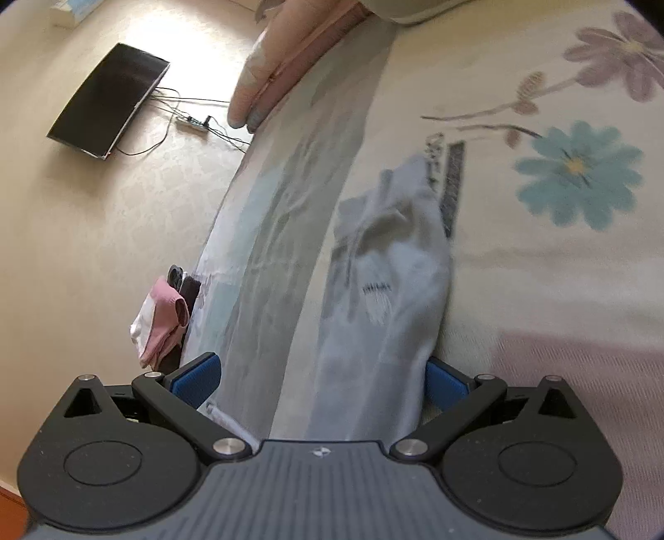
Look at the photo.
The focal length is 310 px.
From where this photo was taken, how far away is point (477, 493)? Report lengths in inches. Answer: 1.6 inches
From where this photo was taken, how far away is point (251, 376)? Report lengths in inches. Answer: 12.3 inches
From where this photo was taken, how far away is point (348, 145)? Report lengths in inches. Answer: 11.9 inches
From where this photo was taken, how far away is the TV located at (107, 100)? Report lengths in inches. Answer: 45.1 inches
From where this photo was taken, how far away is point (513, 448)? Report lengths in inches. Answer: 2.0 inches
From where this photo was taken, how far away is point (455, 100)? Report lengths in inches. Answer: 7.3 inches
